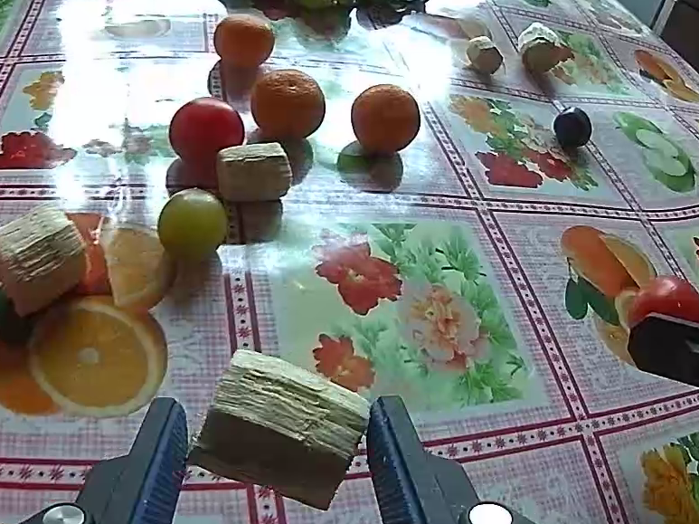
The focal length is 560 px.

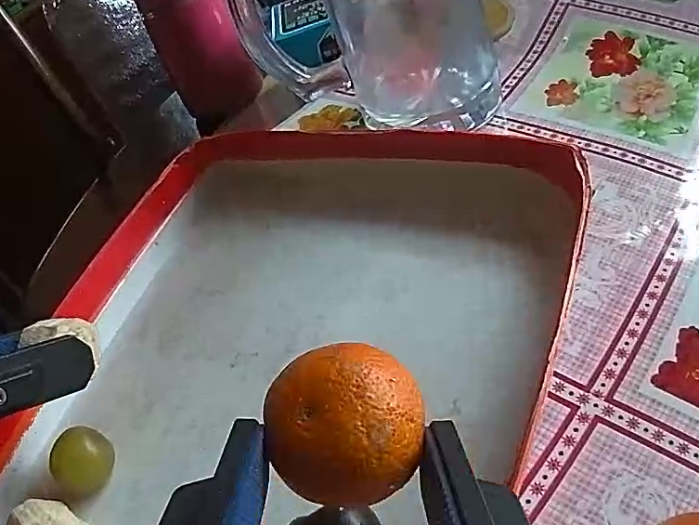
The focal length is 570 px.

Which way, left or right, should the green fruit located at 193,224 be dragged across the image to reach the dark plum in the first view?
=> Right
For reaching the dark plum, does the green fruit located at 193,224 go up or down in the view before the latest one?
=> Up
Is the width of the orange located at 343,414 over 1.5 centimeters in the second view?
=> Yes
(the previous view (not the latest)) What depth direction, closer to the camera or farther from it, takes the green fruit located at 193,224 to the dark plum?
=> Farther
